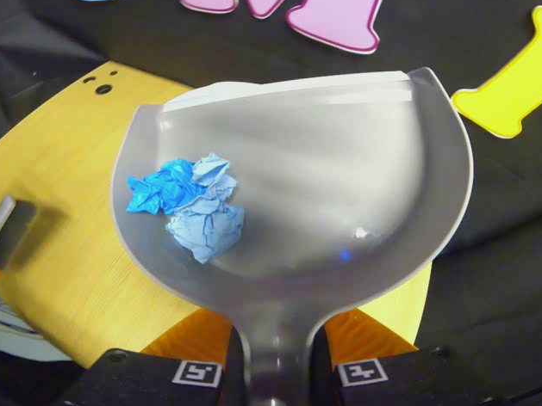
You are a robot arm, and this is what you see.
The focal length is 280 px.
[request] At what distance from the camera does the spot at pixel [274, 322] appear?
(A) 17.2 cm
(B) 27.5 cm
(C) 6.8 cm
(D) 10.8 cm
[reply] D
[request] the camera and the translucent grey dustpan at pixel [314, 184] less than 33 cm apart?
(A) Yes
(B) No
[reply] A
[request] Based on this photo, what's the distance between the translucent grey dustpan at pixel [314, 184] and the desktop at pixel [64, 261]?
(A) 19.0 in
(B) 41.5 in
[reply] A
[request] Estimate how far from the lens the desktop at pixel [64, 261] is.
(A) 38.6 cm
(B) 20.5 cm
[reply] A
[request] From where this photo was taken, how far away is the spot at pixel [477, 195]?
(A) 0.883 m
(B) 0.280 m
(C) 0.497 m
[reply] C
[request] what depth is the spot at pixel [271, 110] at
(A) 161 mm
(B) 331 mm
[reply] A
